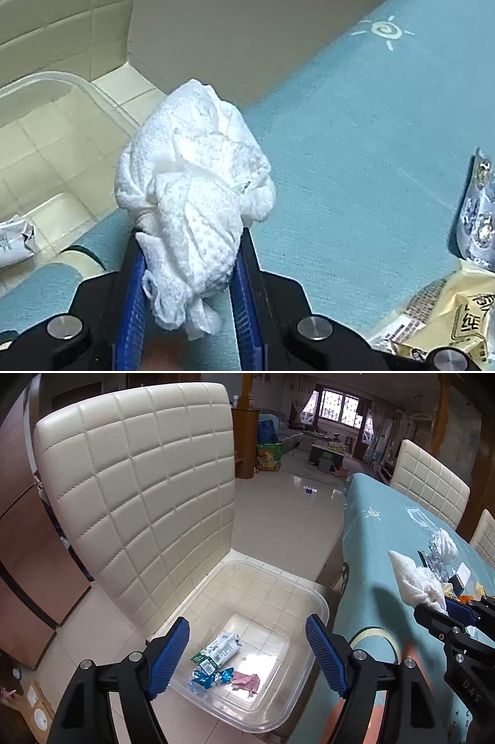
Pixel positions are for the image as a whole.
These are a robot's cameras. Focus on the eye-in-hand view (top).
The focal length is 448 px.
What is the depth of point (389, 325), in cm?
15.0
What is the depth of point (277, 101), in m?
0.23
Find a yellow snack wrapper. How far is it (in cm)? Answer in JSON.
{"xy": [455, 315], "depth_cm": 12.9}
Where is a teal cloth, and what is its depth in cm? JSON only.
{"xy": [372, 124], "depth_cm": 21.8}
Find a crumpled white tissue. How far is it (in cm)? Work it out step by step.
Location: (195, 182)
Edge pixels: (115, 175), (242, 231)
Size in pixels = √((242 - 115)² + (231 - 175)²) = 139 px
Physical size ≈ 3.7 cm
Depth = focal length · physical size / size in pixels = 448 · 3.7 / 139 = 11.9 cm
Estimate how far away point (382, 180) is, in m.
0.20
